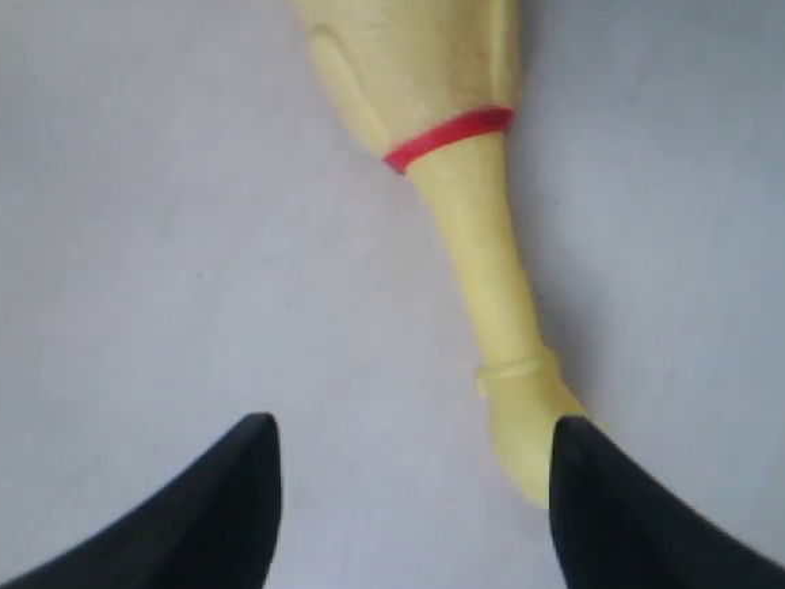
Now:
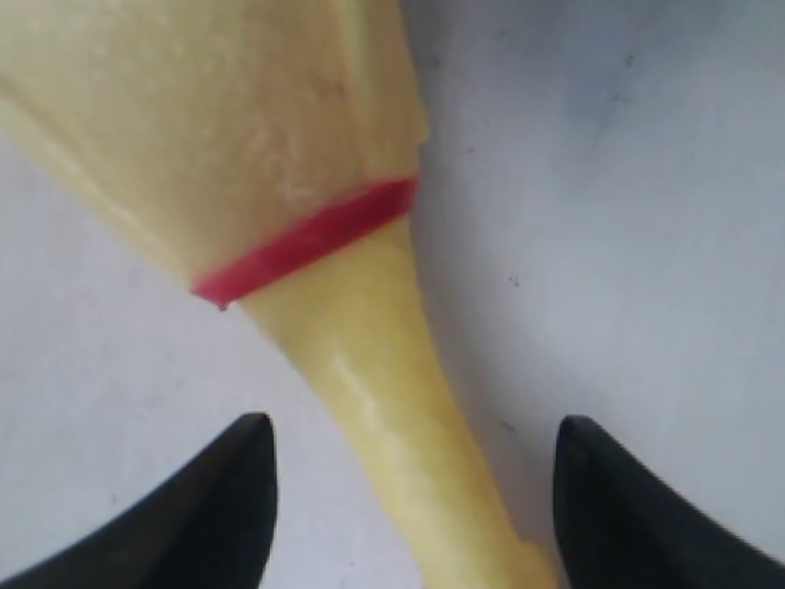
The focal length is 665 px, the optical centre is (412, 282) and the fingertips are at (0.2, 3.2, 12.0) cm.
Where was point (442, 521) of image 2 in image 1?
[499, 302]
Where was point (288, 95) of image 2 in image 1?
[462, 54]
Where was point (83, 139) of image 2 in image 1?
[360, 62]
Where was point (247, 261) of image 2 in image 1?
[422, 134]
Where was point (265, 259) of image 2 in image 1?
[431, 135]
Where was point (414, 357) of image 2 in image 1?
[497, 208]
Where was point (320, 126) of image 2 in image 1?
[474, 73]
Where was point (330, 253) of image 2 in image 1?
[465, 138]
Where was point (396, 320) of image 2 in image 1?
[492, 184]
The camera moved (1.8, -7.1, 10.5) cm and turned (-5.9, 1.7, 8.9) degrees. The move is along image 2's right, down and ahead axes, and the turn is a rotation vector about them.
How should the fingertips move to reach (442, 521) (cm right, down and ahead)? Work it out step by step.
Match in image 1: (499, 302)
Lens distortion: small
Corrected for the turn = (499, 302) rotated by (5.9, -1.7, -8.9) degrees = (476, 222)
Parallax in y = 222 − 521 = -299 px
Pixels from centre = 222 − 282 = -60 px
Depth = (focal length × move down − pixels from centre × move ahead) ÷ parallax = (665 × (-7.1) − (-60) × 10.5) ÷ (-299) = (-4721.5 − (-630)) ÷ (-299) = -4091.5 ÷ (-299) = 13.7 cm
Right of the camera = (x − centre x) × depth ÷ focal length = (442 − 412) × 13.7 ÷ 665 = 0.6 cm
Down from the camera = (y − centre y) × depth ÷ focal length = (521 − 282) × 13.7 ÷ 665 = 4.9 cm
Offset = (right, down, depth) − fingertips = (0.6, 4.9, 13.7) − (0.2, 3.2, 12.0) = (0.4, 1.7, 1.7) cm
Would the fingertips close on that exact spot? no
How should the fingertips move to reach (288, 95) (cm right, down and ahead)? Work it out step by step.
Match in image 1: (462, 54)
Lens distortion: small
Corrected for the turn = (462, 54) rotated by (5.9, -1.7, -8.9) degrees = (401, -29)
Parallax in y = -29 − 95 = -124 px
Pixels from centre = -29 − 282 = -311 px
Depth = (focal length × move down − pixels from centre × move ahead) ÷ parallax = (665 × (-7.1) − (-311) × 10.5) ÷ (-124) = (-4721.5 − (-3265.5)) ÷ (-124) = -1456 ÷ (-124) = 11.7 cm
Right of the camera = (x − centre x) × depth ÷ focal length = (288 − 412) × 11.7 ÷ 665 = -2.2 cm
Down from the camera = (y − centre y) × depth ÷ focal length = (95 − 282) × 11.7 ÷ 665 = -3.3 cm
Offset = (right, down, depth) − fingertips = (-2.2, -3.3, 11.7) − (0.2, 3.2, 12.0) = (-2.4, -6.5, -0.3) cm
Would the fingertips close on that exact spot? no
